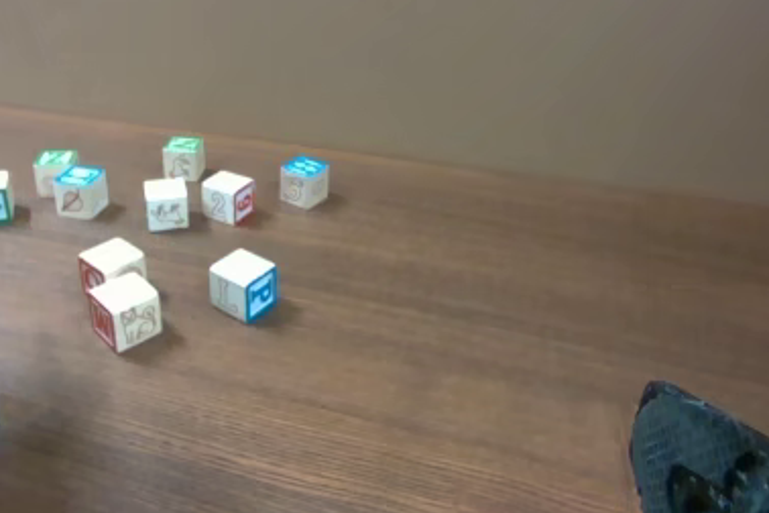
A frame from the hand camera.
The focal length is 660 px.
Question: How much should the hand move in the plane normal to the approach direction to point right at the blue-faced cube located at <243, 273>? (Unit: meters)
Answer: 0.045m to the left, 0.151m down

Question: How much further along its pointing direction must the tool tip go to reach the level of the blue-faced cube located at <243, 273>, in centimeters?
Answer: ~26.5cm

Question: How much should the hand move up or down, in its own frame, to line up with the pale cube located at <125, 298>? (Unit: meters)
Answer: 0.149m down

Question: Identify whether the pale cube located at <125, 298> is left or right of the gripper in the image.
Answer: left

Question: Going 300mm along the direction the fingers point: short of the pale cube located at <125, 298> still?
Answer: no

